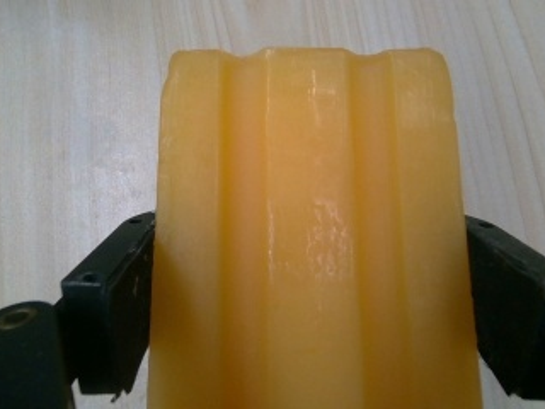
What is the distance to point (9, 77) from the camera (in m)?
0.186

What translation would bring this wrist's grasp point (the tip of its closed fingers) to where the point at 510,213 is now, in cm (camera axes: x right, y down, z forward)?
(10.3, -0.2, 6.0)

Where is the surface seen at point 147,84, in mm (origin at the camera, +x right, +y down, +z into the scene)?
(-63, -61, 185)

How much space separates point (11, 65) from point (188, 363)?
0.194 m

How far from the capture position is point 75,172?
0.177 meters

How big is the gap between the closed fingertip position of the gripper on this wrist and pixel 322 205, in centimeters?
3.6

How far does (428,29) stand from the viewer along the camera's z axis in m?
0.189

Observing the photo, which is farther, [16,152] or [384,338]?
[16,152]

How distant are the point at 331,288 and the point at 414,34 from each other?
0.165 meters

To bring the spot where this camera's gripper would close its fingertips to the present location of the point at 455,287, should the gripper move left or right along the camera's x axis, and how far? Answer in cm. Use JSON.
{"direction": "right", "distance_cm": 3.1}

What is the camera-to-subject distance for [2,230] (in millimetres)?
173

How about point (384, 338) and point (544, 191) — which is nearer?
point (384, 338)

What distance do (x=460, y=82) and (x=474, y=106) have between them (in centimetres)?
1.4

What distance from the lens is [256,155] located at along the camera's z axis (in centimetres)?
8.1

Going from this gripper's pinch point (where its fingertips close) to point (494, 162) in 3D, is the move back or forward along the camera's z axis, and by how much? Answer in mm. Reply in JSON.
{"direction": "forward", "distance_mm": 64}

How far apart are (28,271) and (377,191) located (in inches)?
6.55

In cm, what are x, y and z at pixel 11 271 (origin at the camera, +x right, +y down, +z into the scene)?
(-12.2, 3.1, 16.9)

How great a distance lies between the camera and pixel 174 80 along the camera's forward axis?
3.34 inches

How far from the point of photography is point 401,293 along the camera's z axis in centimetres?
7.5

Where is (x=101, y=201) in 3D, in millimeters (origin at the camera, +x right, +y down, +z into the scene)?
(-82, -1, 175)

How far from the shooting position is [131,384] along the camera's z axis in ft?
0.243

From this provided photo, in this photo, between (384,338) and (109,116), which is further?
(109,116)

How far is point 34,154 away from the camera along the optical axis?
0.179 meters

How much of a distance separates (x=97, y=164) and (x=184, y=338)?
13.2cm

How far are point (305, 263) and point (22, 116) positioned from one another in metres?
0.179
